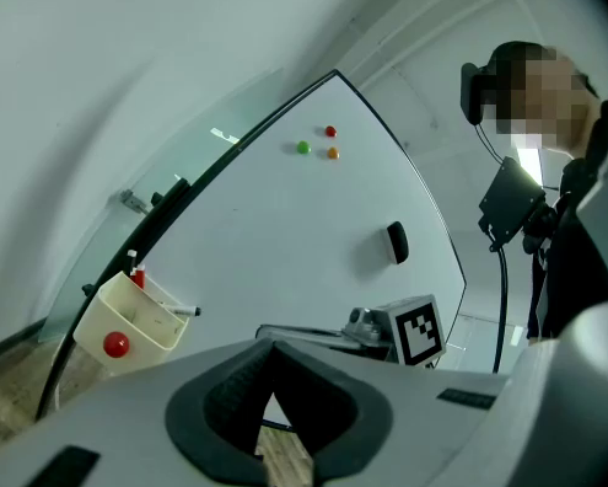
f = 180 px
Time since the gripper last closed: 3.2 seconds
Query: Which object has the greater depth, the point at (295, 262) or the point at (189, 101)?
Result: point at (189, 101)
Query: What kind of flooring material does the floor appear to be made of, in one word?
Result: Wood
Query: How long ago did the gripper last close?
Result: 3.2 seconds ago
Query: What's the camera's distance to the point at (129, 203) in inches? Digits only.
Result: 25.6
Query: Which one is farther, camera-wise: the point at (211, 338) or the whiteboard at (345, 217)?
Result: whiteboard at (345, 217)
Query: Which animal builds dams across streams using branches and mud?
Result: Beavers build dams from branches and mud.
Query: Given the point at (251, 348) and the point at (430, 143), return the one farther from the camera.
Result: point at (430, 143)
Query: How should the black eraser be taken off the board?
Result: Grip its sides and pull straight away
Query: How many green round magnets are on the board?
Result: There is one green round magnet.
